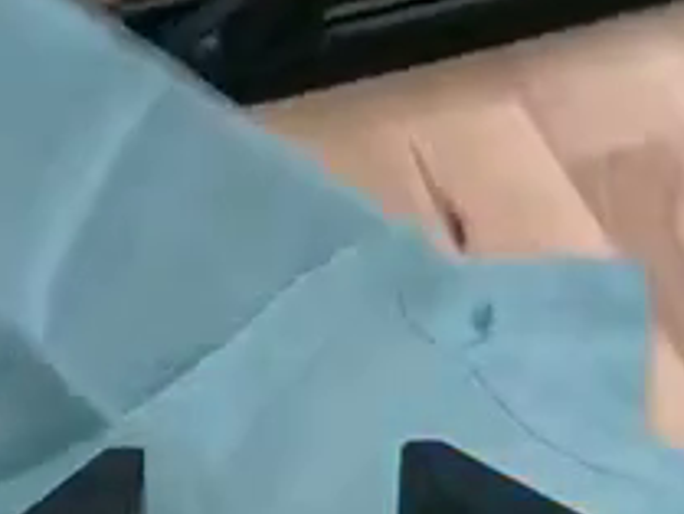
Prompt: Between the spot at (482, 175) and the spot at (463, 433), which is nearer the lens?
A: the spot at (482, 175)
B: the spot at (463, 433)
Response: B

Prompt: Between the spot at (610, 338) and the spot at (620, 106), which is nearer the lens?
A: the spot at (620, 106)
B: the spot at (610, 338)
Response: B

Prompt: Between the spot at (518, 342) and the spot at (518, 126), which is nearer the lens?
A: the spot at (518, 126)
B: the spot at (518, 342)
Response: B

